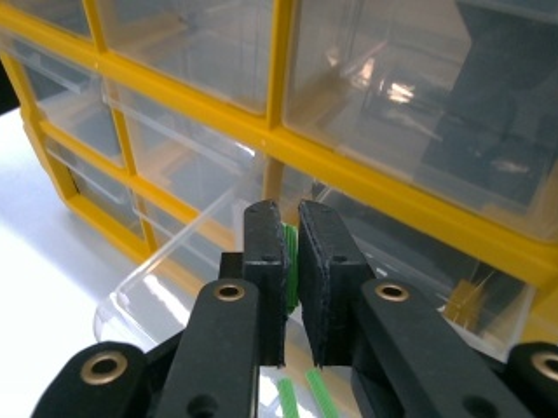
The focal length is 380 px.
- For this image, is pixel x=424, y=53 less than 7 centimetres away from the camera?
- nope
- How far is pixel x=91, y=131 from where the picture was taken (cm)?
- 28.0 centimetres
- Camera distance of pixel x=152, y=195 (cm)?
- 27.1 centimetres
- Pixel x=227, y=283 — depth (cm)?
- 7.5 centimetres
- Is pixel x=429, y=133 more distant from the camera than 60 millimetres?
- yep
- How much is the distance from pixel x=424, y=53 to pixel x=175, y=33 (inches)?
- 4.5 inches
